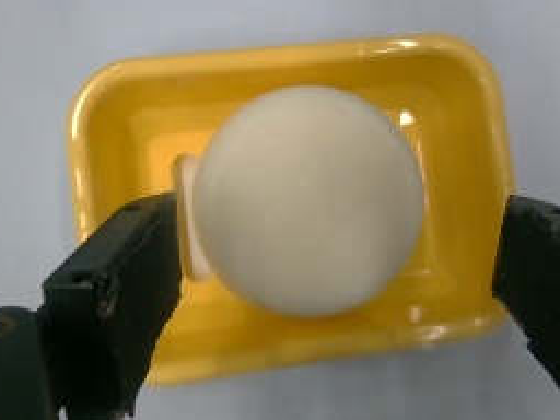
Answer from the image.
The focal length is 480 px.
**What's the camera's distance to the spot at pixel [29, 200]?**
16.7 cm.

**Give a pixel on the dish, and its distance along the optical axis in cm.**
[114, 106], 14.4 cm

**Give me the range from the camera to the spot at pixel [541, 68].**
18.3 cm.

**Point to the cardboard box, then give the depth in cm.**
Can't see any cardboard box.

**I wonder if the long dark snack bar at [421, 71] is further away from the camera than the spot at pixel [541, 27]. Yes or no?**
Not found.

